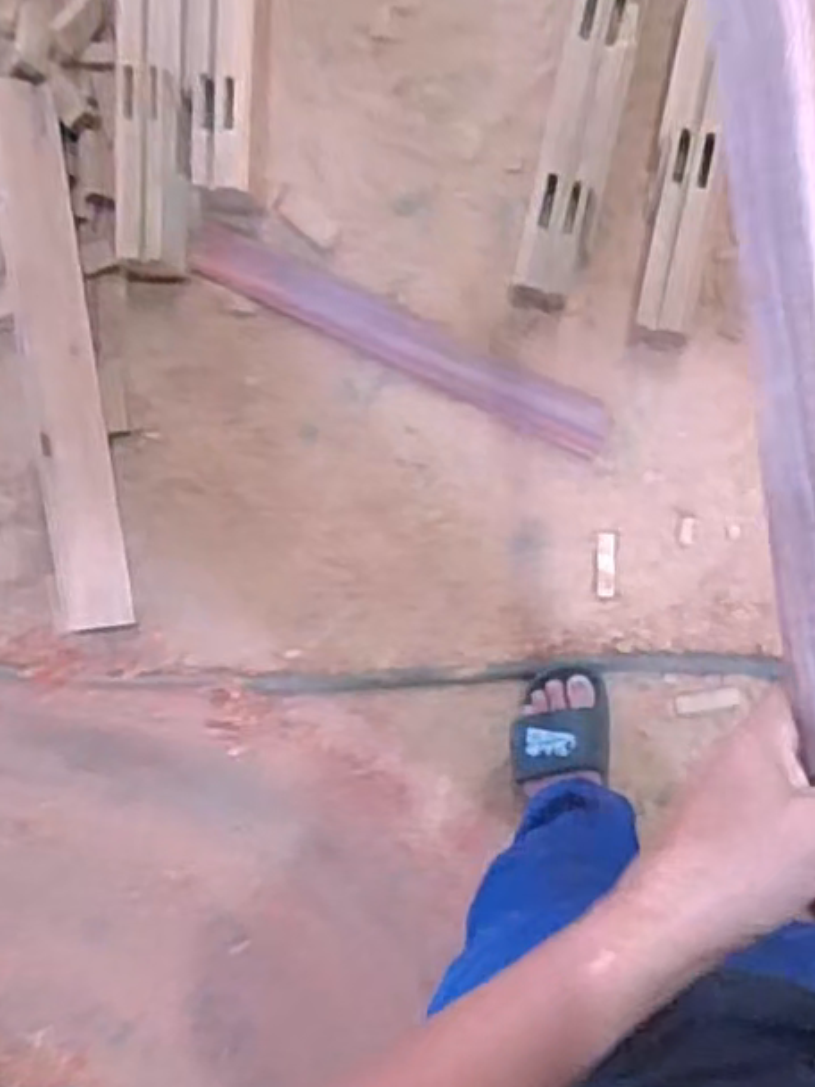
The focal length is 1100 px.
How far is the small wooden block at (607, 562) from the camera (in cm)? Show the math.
Endpoints: (605, 531), (605, 601)
Real size ≈ 8.4 cm
Size in pixels = 601 − 531 = 70 px
Depth = focal length × real size ÷ size in pixels = 1100 × 8.4 ÷ 70 = 132.0 cm
